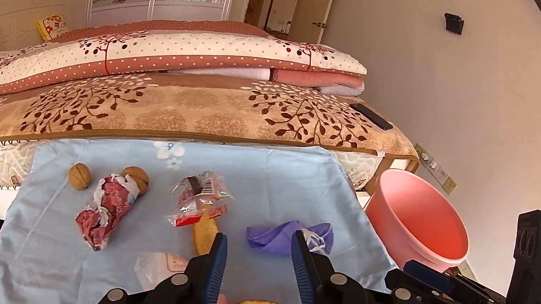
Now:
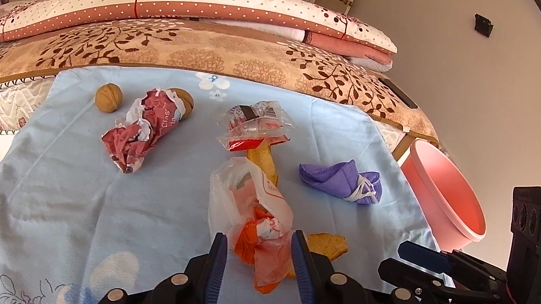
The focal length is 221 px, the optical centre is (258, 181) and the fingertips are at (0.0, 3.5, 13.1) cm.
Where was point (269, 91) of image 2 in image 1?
[222, 151]
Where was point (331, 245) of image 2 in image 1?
out of view
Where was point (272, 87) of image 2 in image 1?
[228, 144]
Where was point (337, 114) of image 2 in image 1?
[294, 162]
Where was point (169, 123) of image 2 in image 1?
[123, 207]
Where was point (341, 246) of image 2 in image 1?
out of view
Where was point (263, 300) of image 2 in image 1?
out of view
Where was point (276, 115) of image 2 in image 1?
[212, 190]
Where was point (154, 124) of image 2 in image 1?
[111, 210]
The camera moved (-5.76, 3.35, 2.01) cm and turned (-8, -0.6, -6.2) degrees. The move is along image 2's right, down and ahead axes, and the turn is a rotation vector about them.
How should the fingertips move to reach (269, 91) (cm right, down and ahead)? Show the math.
Same point in image 1: (222, 151)
Lens distortion: small
Corrected for the turn = (222, 151) rotated by (8, 0.6, 6.2) degrees = (229, 115)
Parallax in x = 229 - 269 = -40 px
Pixels from centre = 229 - 258 = -29 px
Depth = (focal length * move right - pixels from centre * move ahead) / parallax = (221 * (-5.76) - (-29) * 2.01) / (-40) = (-1272.96 - (-58.29)) / (-40) = -1214.67 / (-40) = 30.4 cm
Right of the camera: about 1.5 cm
Down from the camera: about -13.2 cm
From the fingertips = (right, down, depth) - fingertips = (1.5, -13.2, 30.4) - (0.0, 3.5, 13.1) = (1.5, -16.7, 17.3) cm
Would the fingertips close on that exact spot? no
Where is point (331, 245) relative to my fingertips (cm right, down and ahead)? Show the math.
Same point in image 1: out of view, so can't triangulate
Estimated depth: about 15.6 cm
Right of the camera: about 5.5 cm
Down from the camera: about 4.8 cm
From the fingertips = (right, down, depth) - fingertips = (5.5, 4.8, 15.6) - (0.0, 3.5, 13.1) = (5.5, 1.3, 2.5) cm
Would the fingertips close on that exact spot? no
